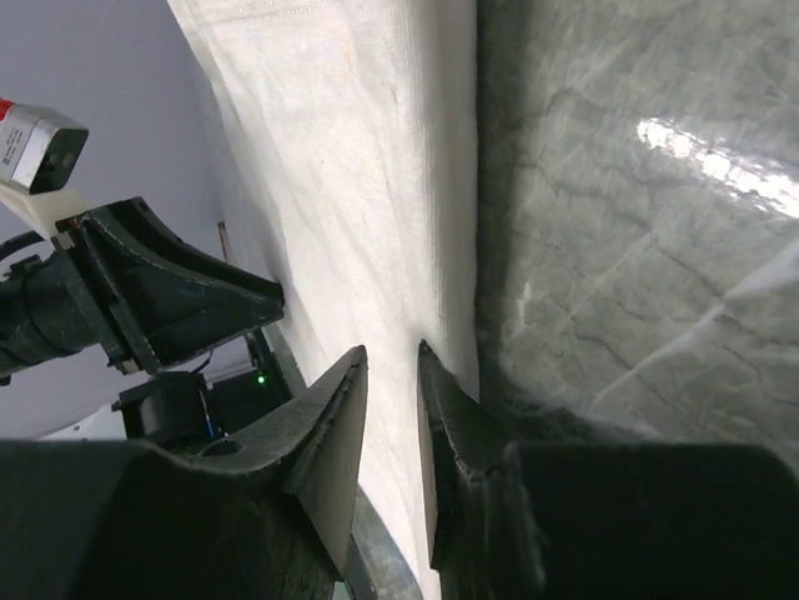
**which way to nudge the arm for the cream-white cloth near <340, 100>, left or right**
left

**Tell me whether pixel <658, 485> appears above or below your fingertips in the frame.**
below

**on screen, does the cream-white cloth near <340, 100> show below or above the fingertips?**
above

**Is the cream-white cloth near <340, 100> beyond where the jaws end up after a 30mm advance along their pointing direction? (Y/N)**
Y

